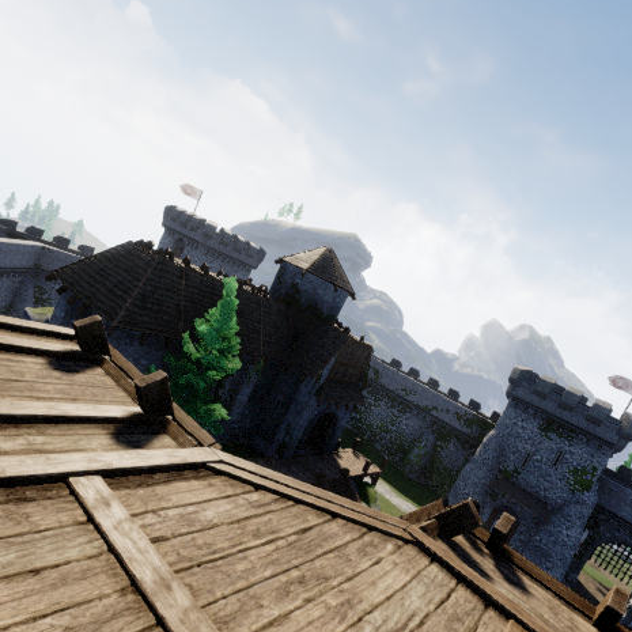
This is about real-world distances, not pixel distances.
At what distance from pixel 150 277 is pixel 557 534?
1630 inches

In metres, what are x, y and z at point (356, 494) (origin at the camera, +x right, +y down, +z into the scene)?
(2.83, 12.32, 28.95)

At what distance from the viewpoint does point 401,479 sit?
4753 centimetres

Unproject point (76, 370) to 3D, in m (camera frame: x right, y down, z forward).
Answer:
(-2.70, 0.63, 4.95)

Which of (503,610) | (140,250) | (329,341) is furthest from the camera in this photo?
(329,341)

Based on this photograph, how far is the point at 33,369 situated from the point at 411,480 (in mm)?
49736

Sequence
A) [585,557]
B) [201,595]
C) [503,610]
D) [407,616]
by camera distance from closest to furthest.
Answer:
1. [201,595]
2. [407,616]
3. [503,610]
4. [585,557]

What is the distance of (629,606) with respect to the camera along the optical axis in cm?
3846

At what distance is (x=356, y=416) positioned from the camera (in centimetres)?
5698

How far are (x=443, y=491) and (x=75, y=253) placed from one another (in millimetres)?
53031

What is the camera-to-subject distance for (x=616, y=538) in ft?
127

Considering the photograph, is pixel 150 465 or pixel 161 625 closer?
pixel 161 625

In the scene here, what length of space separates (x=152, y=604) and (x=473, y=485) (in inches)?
1859

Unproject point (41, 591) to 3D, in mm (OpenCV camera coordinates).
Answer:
(-1394, 1407, 2136)

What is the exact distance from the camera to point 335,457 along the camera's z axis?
32.5 metres

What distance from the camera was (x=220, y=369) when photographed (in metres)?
20.7

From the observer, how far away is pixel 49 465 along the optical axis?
300 centimetres

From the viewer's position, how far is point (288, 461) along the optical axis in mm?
27957

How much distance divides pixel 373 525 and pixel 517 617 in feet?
4.93

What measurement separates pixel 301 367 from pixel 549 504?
3023cm

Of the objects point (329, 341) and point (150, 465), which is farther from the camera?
point (329, 341)

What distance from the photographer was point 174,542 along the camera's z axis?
2.89 m

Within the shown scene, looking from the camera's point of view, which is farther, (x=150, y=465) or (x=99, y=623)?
(x=150, y=465)
